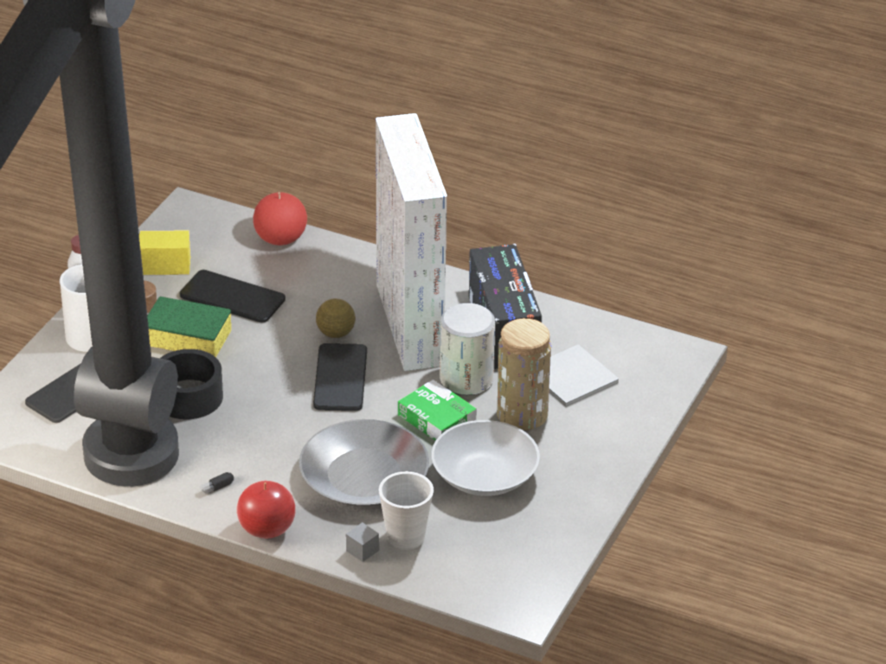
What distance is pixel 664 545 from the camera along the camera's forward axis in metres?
4.324

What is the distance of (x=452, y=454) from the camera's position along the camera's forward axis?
3545 mm

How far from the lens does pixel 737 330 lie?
15.654 ft

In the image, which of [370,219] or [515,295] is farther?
[370,219]

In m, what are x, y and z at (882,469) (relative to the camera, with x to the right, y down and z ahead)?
(0.743, 0.232, 4.479)

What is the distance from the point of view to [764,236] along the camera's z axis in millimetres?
4998

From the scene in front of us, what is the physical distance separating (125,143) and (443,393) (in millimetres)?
651

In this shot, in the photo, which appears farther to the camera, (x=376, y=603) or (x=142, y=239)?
(x=142, y=239)

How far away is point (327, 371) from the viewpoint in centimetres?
368.9

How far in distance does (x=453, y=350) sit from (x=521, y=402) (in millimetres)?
124

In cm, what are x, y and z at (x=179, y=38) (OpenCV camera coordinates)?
(-54.9, -61.2, 552.4)

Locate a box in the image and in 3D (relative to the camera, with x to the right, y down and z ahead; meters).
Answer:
(410, 239), at (-0.044, -0.124, 3.565)

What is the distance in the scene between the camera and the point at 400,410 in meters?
3.618

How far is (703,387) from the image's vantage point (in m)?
3.696

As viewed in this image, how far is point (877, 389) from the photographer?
4.645 meters

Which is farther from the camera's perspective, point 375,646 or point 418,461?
point 375,646

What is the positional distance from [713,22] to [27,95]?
2857mm

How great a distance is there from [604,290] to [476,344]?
128.2 centimetres

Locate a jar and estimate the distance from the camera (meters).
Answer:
(523,373), 3.537 meters
